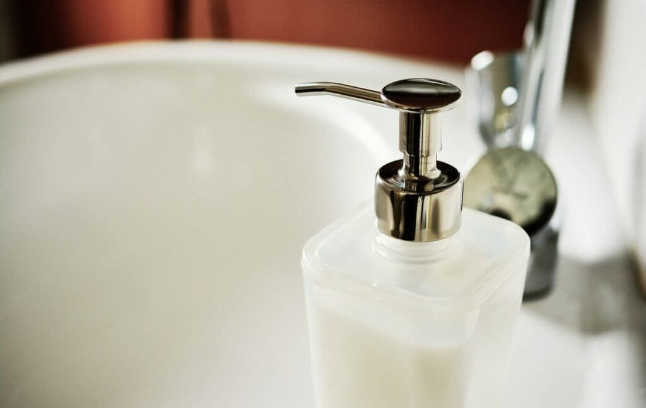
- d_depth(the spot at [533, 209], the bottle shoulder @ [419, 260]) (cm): 10
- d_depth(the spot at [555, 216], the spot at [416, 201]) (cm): 11
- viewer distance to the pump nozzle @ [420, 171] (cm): 34
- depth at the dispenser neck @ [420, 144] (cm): 33
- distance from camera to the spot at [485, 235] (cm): 37
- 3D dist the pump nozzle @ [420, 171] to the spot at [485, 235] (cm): 4
